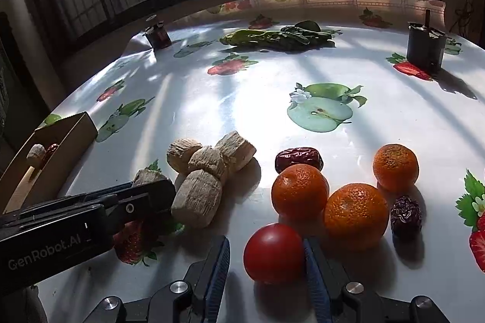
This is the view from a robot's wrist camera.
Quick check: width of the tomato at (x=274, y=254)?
30 millimeters
